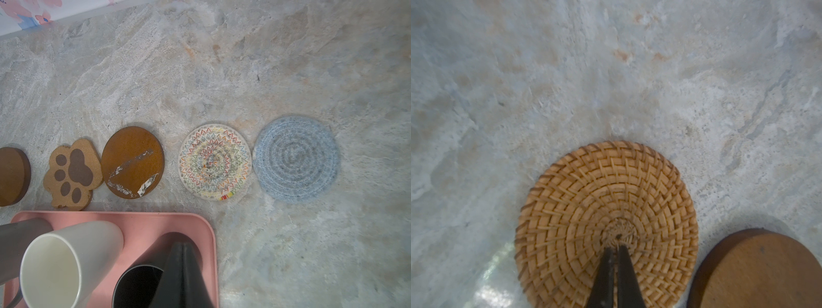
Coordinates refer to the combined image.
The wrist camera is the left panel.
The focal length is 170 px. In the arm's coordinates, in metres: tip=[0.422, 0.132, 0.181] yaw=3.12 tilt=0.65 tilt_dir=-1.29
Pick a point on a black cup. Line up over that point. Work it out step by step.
Black cup: pixel (135, 285)
Spot straight below the gripper: (210, 209)
Offset right in the image ≈ -0.086 m
Offset up in the image ≈ -0.079 m
Image right, in the arm's axes = (cos(yaw), sin(yaw)) = (cos(3.12), sin(3.12)) = (-1.000, 0.022)
Image up, in the arm's axes = (-sin(yaw), cos(yaw)) = (-0.022, -1.000)
Move = offset right × image right + offset up × image up = -0.086 × (-1.000, 0.022) + (-0.079) × (-0.022, -1.000) = (0.088, 0.077) m
Target = tip + move = (0.422, 0.132) + (0.088, 0.077) = (0.510, 0.209) m
Length of the move = √(0.088² + 0.077²) = 0.117 m
Lined up before the move (within 0.02 m)? 0.117 ≥ 0.02, so no
